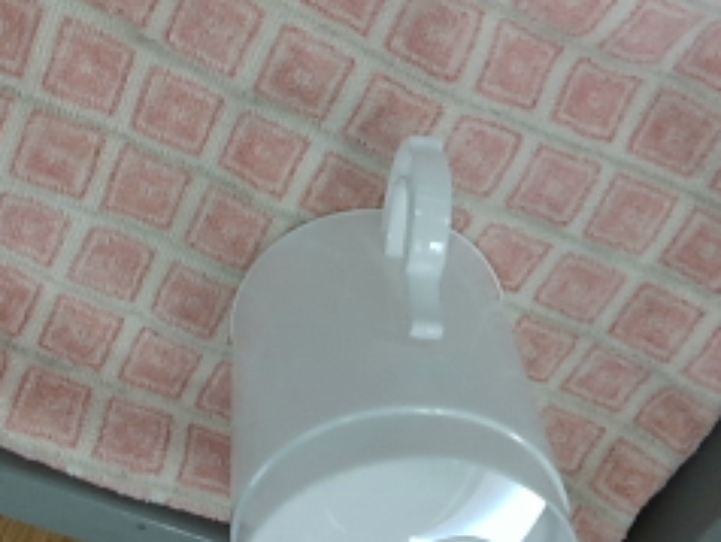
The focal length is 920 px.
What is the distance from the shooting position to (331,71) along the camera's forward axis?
20.6 centimetres

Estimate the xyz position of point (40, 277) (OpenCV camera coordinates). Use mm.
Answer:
(-81, 2, 233)

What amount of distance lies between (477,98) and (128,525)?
140mm

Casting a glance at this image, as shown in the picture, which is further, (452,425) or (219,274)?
(219,274)

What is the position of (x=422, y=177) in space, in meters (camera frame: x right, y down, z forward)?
(0.012, -0.019, 0.184)

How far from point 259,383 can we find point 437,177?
0.06m

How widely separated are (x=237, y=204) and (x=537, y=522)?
0.10 metres

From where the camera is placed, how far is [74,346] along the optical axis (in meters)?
0.24

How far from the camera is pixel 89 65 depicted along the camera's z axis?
0.21m

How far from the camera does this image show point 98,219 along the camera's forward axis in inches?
8.87

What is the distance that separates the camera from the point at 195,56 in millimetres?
206

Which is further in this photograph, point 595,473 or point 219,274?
point 595,473

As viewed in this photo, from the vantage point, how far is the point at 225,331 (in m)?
0.24

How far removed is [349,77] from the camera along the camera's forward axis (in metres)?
0.21

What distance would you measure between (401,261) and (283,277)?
0.03 metres

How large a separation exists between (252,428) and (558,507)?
0.198 feet

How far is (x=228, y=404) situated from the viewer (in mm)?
252

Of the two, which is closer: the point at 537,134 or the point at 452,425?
the point at 452,425

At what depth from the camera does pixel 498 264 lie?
238 millimetres

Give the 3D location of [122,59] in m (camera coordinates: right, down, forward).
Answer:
(-0.054, -0.048, 0.209)

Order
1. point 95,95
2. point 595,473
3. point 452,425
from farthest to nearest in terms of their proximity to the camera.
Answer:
point 595,473 > point 95,95 > point 452,425

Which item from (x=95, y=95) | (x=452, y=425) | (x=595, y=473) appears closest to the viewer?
(x=452, y=425)

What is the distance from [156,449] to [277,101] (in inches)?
3.78
